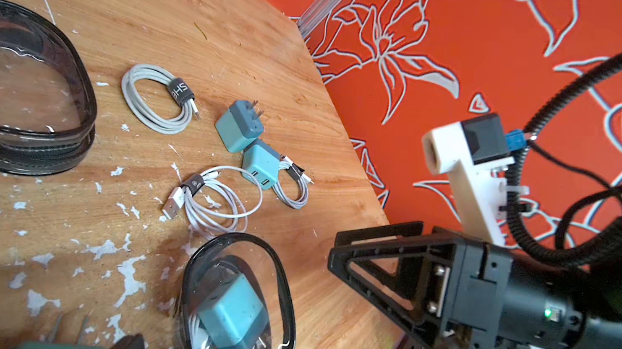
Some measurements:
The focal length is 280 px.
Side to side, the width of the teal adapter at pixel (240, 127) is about 5.0 centimetres.
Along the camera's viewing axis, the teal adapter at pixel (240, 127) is 31.9 centimetres out.
